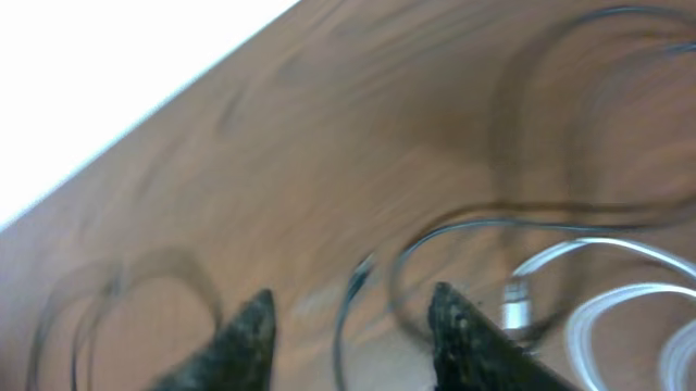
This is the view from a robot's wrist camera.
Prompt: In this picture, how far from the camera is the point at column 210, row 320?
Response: 0.336 meters.

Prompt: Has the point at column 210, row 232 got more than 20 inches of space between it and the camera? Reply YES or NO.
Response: NO.

